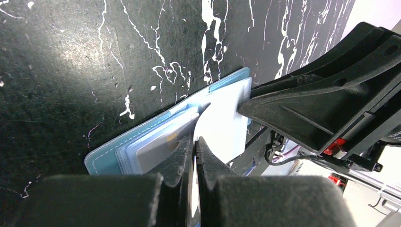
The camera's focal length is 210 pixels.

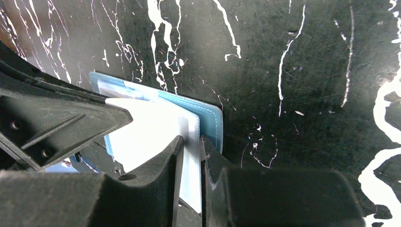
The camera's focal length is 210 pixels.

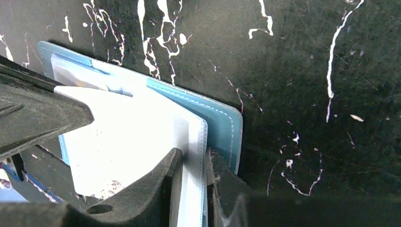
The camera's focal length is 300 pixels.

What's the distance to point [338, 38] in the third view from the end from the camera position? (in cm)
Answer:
49.5 centimetres
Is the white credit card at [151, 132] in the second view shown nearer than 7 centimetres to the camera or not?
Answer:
no
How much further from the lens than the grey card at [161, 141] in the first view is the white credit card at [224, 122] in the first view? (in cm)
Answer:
5.2 centimetres
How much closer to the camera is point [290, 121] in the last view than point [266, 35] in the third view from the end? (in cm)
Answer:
8.6 centimetres
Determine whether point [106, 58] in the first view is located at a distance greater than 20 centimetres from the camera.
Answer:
no
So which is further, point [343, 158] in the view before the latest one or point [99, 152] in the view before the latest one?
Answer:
point [99, 152] in the view before the latest one
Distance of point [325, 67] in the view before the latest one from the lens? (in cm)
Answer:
9.1 centimetres
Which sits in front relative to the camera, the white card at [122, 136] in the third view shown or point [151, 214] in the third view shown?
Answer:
point [151, 214] in the third view shown
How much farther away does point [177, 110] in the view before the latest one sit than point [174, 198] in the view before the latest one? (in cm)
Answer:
5.3 centimetres
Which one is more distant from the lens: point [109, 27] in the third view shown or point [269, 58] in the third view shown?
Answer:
point [109, 27] in the third view shown
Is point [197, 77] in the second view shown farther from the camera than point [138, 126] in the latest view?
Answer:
no
